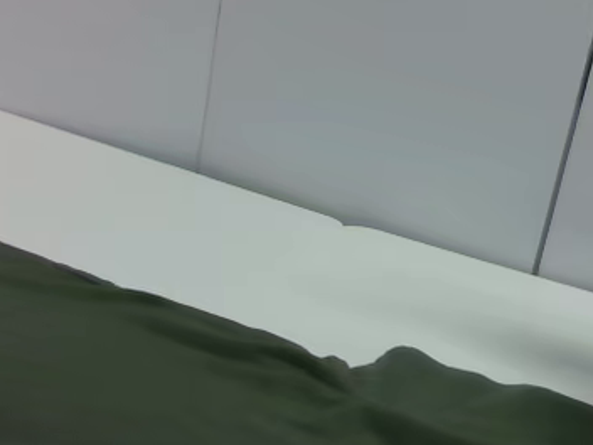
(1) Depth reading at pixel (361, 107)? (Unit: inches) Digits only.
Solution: 37.8
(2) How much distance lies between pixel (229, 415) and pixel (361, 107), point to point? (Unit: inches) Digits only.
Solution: 19.0
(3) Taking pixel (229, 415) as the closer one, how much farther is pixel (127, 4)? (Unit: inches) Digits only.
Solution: 20.6
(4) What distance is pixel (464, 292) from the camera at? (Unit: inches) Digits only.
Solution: 32.5
